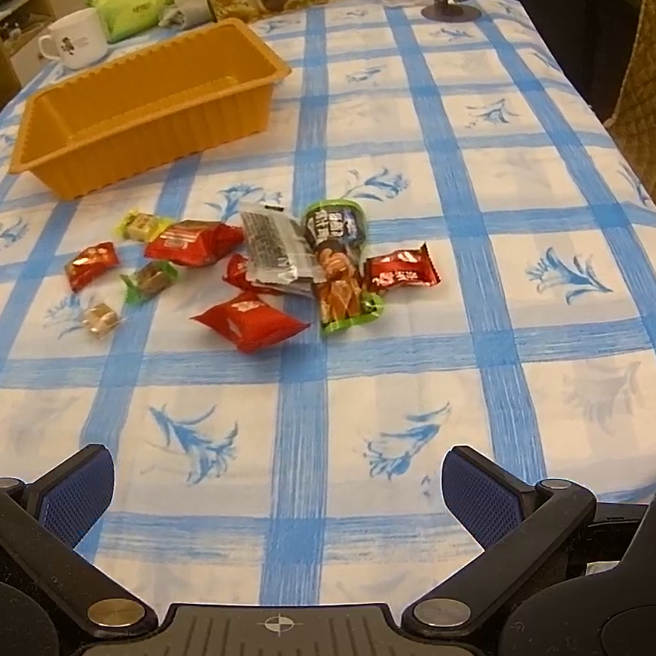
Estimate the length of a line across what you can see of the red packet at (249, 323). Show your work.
Real size ≈ 3.1 cm
Edge pixels: (236, 346), (262, 301)
Size in pixels = √((262 - 236)² + (346 - 301)²) = 52 px
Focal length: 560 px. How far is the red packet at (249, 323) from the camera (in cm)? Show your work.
Depth = focal length × real size / size in pixels = 560 × 3.1 / 52 = 33.4 cm
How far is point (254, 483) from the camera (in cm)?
28.8
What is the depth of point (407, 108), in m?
0.514
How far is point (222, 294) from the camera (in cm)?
38.7
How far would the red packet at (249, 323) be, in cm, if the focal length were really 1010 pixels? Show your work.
Depth = focal length × real size / size in pixels = 1010 × 3.1 / 52 = 60.2 cm
